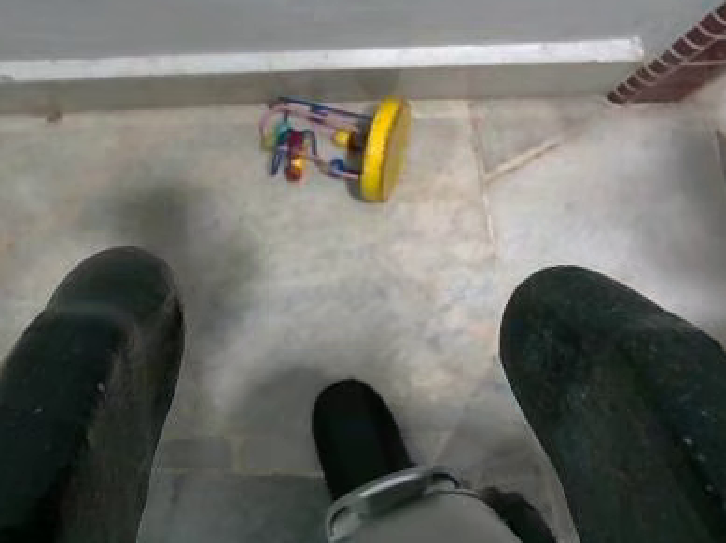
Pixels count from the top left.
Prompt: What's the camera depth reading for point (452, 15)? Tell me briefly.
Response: Close to 531 millimeters.

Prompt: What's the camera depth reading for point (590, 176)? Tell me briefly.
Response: 686 millimeters or so.

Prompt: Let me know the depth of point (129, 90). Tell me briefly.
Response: Its depth is about 624 millimeters.

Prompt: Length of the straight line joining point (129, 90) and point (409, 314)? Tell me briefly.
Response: Approximately 307 millimeters.

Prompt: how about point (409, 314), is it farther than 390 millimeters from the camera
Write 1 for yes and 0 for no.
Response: 1

